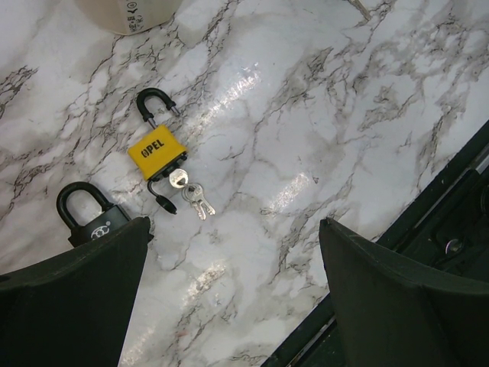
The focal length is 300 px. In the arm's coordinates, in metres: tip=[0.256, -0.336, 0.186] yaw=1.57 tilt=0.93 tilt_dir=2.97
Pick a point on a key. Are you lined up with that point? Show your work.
Key: pixel (192, 193)
Going straight down, the gripper lands at: (204, 210)
Error right in the image ≈ -0.013 m
Error up in the image ≈ 0.019 m
Image right, in the arm's axes = (cos(yaw), sin(yaw)) = (cos(1.57), sin(1.57)) = (0.001, 1.000)
Image up, in the arm's axes = (-sin(yaw), cos(yaw)) = (-1.000, 0.001)
Move = error right × image right + error up × image up = -0.013 × (0.001, 1.000) + 0.019 × (-1.000, 0.001) = (-0.019, -0.013) m
Goal = tip + move = (0.256, -0.336) + (-0.019, -0.013) = (0.237, -0.349) m
Distance to move = √((-0.019)² + (-0.013)²) = 0.023 m
Lined up (within 0.02 m)? 0.023 ≥ 0.02, so no
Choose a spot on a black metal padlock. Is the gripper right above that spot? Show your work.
Black metal padlock: pixel (114, 218)
Going straight down, the gripper lands at: (204, 210)
Error right in the image ≈ -0.084 m
Error up in the image ≈ -0.005 m
Image right, in the arm's axes = (cos(yaw), sin(yaw)) = (cos(1.57), sin(1.57)) = (0.001, 1.000)
Image up, in the arm's axes = (-sin(yaw), cos(yaw)) = (-1.000, 0.001)
Move = error right × image right + error up × image up = -0.084 × (0.001, 1.000) + (-0.005) × (-1.000, 0.001) = (0.005, -0.084) m
Goal = tip + move = (0.256, -0.336) + (0.005, -0.084) = (0.261, -0.420) m
Distance to move = √(0.005² + (-0.084)²) = 0.084 m
Lined up (within 0.02 m)? 0.084 ≥ 0.02, so no
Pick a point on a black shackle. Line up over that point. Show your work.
Black shackle: pixel (77, 186)
Going straight down, the gripper lands at: (204, 210)
Error right in the image ≈ -0.119 m
Error up in the image ≈ 0.024 m
Image right, in the arm's axes = (cos(yaw), sin(yaw)) = (cos(1.57), sin(1.57)) = (0.001, 1.000)
Image up, in the arm's axes = (-sin(yaw), cos(yaw)) = (-1.000, 0.001)
Move = error right × image right + error up × image up = -0.119 × (0.001, 1.000) + 0.024 × (-1.000, 0.001) = (-0.024, -0.119) m
Goal = tip + move = (0.256, -0.336) + (-0.024, -0.119) = (0.232, -0.455) m
Distance to move = √((-0.024)² + (-0.119)²) = 0.121 m
Lined up to begin with (within 0.02 m)? 0.121 ≥ 0.02, so no
